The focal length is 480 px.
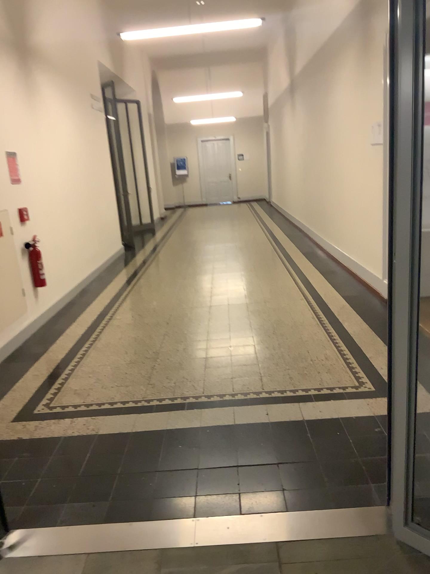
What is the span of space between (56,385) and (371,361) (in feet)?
7.60

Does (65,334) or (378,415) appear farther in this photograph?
(65,334)

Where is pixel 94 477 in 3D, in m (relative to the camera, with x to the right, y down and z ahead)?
(-0.60, 0.99, 2.39)

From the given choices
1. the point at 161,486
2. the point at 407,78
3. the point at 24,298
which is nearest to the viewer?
the point at 407,78

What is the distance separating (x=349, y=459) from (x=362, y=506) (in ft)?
1.14

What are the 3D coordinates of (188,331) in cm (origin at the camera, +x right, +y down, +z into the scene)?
(-24, 47, 435)

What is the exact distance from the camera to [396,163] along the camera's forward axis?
5.08ft

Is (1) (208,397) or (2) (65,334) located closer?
(1) (208,397)

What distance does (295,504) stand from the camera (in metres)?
2.08

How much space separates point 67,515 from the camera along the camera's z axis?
2139 millimetres

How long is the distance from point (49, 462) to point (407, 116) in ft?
7.73

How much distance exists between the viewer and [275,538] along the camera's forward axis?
1.91m

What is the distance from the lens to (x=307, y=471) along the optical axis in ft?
7.58

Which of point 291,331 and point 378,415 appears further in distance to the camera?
point 291,331

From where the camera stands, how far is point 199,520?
2.02m

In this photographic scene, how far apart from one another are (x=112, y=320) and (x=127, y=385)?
1.57 m

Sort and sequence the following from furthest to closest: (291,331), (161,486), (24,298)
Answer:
(24,298)
(291,331)
(161,486)

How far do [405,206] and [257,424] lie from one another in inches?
65.5

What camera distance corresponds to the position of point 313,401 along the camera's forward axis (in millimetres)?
2971

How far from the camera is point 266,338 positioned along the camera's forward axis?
13.4ft

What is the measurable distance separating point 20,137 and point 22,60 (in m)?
0.78

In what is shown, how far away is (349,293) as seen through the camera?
4984 mm

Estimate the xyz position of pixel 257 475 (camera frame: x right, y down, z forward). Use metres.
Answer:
(0.21, 0.94, 2.31)
